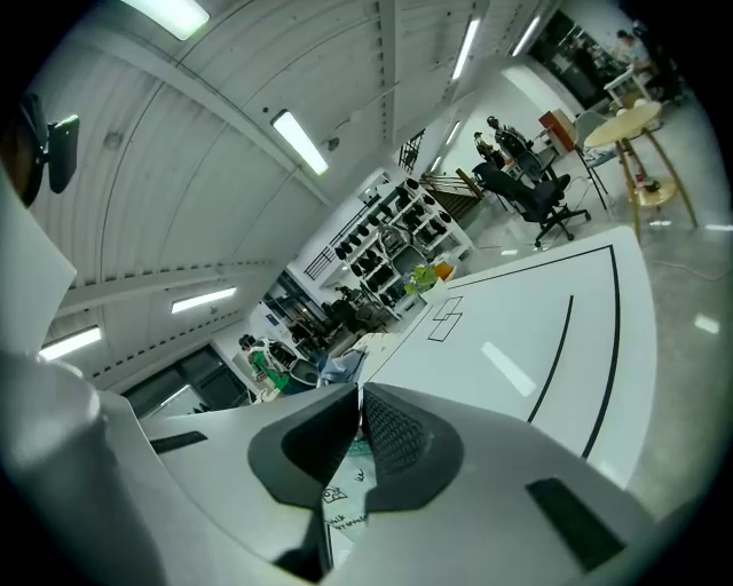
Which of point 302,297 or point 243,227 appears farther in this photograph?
point 302,297

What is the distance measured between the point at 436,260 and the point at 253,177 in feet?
9.611

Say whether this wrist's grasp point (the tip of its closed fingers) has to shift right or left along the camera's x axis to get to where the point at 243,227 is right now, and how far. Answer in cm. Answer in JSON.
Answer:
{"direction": "left", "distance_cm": 178.2}

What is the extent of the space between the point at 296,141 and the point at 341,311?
9.794 ft

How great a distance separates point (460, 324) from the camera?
38.3cm

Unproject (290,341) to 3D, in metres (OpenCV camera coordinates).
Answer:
(-1.980, 1.206, 4.518)

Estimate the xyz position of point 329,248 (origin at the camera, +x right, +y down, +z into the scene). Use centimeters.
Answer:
(-97.0, -145.6, 496.7)

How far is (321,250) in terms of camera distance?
4.971 meters

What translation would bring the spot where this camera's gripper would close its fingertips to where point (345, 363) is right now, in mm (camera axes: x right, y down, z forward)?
(-95, 347, 913)

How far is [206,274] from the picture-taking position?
6.770 feet

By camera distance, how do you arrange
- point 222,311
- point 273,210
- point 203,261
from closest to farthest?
point 203,261
point 273,210
point 222,311

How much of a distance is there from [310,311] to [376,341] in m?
4.108

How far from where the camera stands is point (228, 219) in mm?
1860

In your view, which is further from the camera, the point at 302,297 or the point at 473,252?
the point at 302,297

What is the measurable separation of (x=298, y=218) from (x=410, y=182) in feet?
7.484

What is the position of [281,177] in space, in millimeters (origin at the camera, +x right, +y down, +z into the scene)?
(-1142, -1701, 2030)

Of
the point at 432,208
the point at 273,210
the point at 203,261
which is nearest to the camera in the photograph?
the point at 203,261

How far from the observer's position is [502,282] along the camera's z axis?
35.7 centimetres

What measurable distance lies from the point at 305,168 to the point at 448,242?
302.6cm

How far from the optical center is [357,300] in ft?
17.909

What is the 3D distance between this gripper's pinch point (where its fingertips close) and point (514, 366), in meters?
0.249

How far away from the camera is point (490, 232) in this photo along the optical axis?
2935 millimetres

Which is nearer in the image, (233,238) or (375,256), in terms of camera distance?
(233,238)

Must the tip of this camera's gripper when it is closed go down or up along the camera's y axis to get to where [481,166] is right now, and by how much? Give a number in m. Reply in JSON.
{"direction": "up", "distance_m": 1.257}

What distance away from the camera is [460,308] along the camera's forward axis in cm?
43.4

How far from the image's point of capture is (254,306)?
4050mm

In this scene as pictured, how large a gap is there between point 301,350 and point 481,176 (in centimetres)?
508.3
